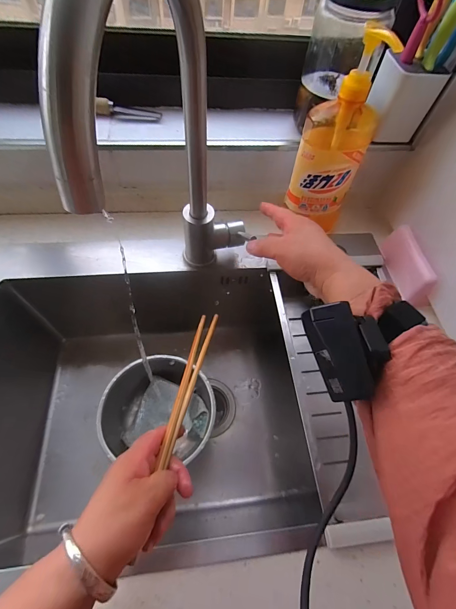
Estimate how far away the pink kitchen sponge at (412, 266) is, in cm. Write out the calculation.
Edge pixels: (389, 234), (427, 303)
Real size ≈ 12.7 cm
Apparent size = sqrt((427 - 389)^2 + (303 - 234)^2) = 79 px
Focal length ≈ 300 px
Distance = focal length * real size / apparent size = 300 * 12.7 / 79 = 48.2 cm
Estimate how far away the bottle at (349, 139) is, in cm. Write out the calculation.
Edge pixels: (381, 26), (300, 215)
Real size ≈ 29.7 cm
Apparent size = sqrt((381 - 300)^2 + (215 - 26)^2) = 206 px
Distance = focal length * real size / apparent size = 300 * 29.7 / 206 = 43.3 cm
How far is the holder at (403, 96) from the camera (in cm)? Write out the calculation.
Edge pixels: (416, 62), (383, 143)
Real size ≈ 13.8 cm
Apparent size = sqrt((416 - 383)^2 + (143 - 62)^2) = 87 px
Distance = focal length * real size / apparent size = 300 * 13.8 / 87 = 47.6 cm
